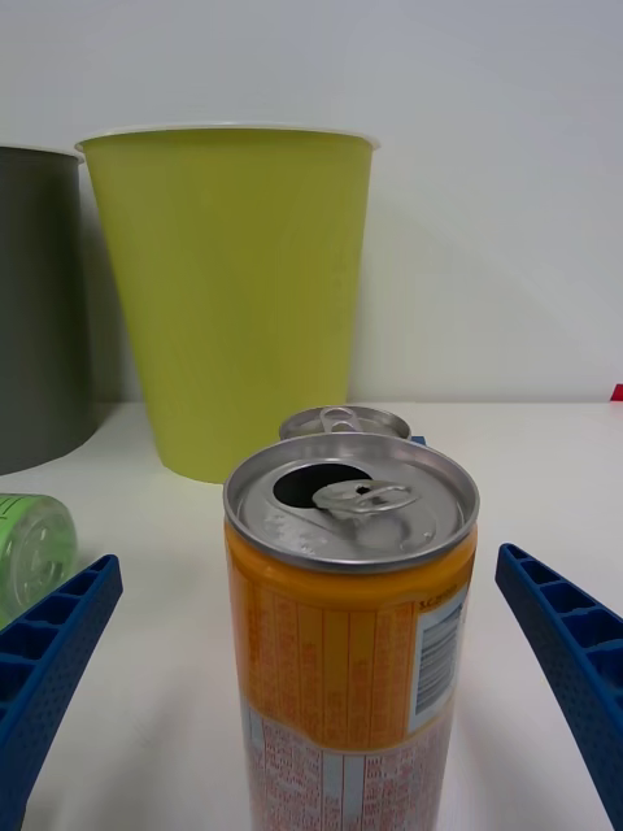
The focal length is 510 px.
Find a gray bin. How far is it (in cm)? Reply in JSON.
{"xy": [38, 304], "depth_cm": 37.0}
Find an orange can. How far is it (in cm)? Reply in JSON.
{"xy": [347, 625], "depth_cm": 8.6}
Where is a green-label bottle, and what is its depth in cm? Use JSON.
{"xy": [27, 547], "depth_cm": 22.7}
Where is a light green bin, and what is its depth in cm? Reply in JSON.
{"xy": [232, 291], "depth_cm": 31.2}
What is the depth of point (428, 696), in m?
0.10
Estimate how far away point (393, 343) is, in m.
0.51
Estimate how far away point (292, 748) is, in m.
0.11
